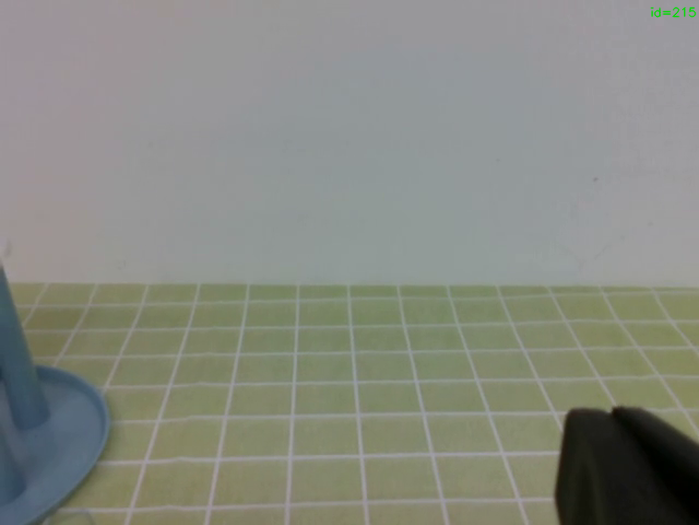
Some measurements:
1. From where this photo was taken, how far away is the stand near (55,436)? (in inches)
17.8 in.
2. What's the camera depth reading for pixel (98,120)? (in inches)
21.7 in.
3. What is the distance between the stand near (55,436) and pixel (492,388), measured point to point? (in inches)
12.4 in.
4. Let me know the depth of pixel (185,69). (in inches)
20.8 in.
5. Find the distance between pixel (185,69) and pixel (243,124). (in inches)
2.4 in.
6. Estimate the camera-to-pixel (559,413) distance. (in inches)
19.0 in.
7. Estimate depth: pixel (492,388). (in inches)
19.9 in.
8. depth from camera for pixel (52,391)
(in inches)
19.2 in.
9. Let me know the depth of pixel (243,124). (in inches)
21.7 in.
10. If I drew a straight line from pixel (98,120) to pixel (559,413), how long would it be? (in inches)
17.0 in.
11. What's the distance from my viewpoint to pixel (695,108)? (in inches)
21.7 in.
